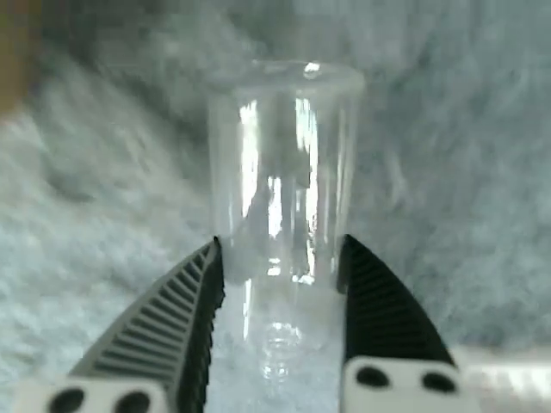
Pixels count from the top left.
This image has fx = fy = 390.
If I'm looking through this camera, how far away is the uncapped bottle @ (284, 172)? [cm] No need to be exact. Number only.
13
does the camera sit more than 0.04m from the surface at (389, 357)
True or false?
true
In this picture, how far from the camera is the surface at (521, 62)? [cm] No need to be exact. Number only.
12
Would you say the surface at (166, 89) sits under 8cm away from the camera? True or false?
false
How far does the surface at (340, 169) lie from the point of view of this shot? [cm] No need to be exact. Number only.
13
